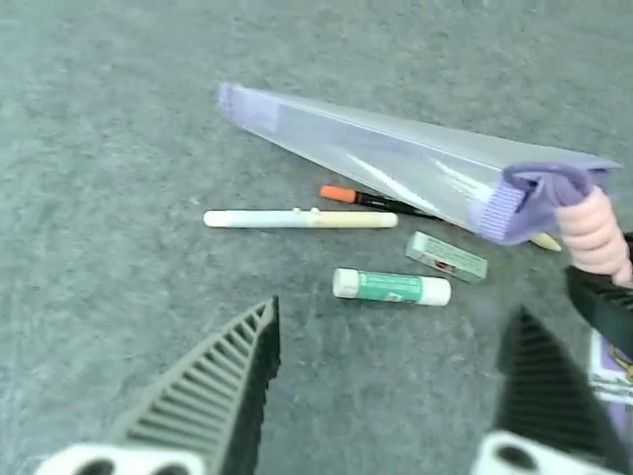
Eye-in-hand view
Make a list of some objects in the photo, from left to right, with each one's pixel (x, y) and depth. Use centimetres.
1. pastel pen: [296, 218], 31.9 cm
2. pastel pen: [339, 194], 33.8 cm
3. green glue stick: [346, 283], 30.1 cm
4. green white eraser: [422, 247], 32.7 cm
5. purple card: [609, 373], 34.2 cm

